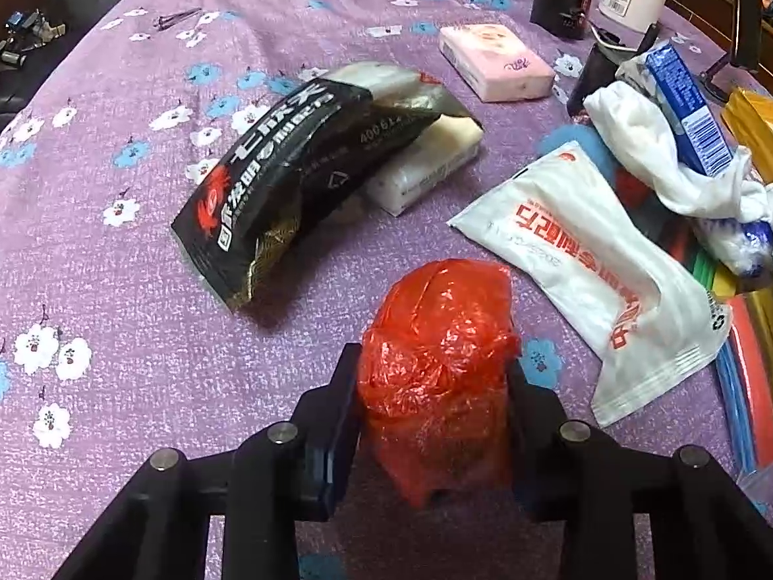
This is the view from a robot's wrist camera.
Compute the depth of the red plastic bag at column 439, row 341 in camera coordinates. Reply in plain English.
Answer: The red plastic bag at column 439, row 341 has a depth from the camera of 3.8 in.
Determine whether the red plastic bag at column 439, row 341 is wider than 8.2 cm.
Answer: no
